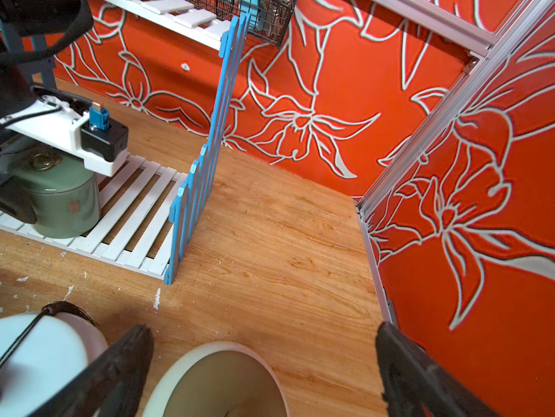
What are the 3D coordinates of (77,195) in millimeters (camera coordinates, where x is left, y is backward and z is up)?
(247, -270, 15)

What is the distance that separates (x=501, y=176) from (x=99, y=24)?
84.9 centimetres

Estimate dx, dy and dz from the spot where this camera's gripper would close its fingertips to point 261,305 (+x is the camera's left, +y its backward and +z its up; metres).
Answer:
(0.021, -0.266, -0.091)

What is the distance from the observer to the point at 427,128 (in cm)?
55.8

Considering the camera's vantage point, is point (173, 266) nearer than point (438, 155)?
Yes

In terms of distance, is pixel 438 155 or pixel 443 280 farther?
pixel 438 155

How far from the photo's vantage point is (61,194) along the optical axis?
256 millimetres

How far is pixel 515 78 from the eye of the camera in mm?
424

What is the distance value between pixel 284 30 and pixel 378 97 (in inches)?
11.51

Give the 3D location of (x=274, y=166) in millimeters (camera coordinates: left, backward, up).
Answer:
(11, -676, 115)

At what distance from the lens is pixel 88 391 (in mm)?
61

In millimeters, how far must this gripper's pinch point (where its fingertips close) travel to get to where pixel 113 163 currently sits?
246

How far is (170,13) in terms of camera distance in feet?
0.791

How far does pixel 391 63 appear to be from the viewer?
1.652ft

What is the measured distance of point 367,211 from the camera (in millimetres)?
707

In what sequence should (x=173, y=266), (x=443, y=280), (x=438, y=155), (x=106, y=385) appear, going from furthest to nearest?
1. (x=438, y=155)
2. (x=443, y=280)
3. (x=173, y=266)
4. (x=106, y=385)

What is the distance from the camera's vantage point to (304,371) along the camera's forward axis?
325 mm

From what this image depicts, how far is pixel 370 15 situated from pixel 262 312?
0.544m

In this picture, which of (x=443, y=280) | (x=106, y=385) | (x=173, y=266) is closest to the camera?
(x=106, y=385)

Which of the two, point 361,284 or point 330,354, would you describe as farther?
point 361,284

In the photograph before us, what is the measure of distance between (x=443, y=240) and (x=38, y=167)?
24.71 inches

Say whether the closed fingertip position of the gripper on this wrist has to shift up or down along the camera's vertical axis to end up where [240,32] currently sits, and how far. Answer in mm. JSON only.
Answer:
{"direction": "up", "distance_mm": 241}

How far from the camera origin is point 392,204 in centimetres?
63.2

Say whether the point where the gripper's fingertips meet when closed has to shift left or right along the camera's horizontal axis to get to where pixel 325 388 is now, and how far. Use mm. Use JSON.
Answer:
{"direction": "right", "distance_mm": 69}

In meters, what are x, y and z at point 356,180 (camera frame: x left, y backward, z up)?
(-0.221, -0.681, 0.075)

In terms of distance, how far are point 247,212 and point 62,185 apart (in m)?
0.298

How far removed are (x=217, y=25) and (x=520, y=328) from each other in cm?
51.0
